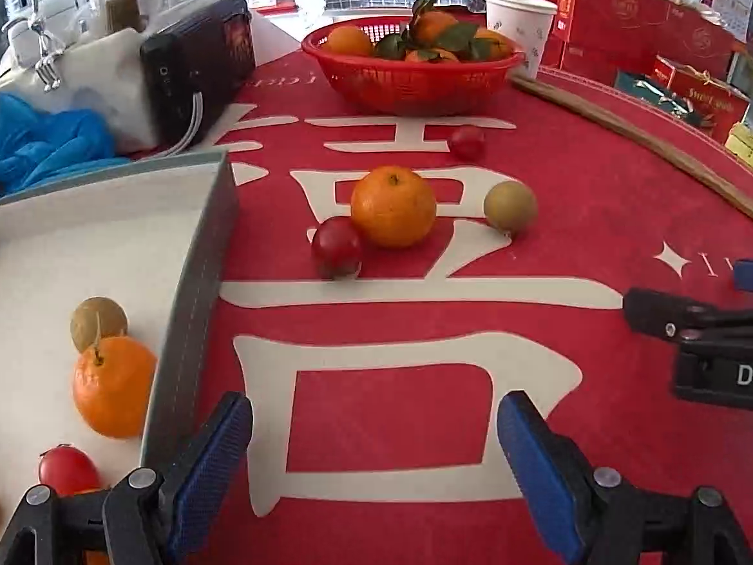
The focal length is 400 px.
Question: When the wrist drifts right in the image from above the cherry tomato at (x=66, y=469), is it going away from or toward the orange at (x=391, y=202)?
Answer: toward

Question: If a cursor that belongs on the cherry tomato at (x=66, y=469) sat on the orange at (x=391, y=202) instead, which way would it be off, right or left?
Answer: right

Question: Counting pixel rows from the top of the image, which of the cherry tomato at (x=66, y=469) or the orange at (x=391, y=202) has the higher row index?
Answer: the cherry tomato

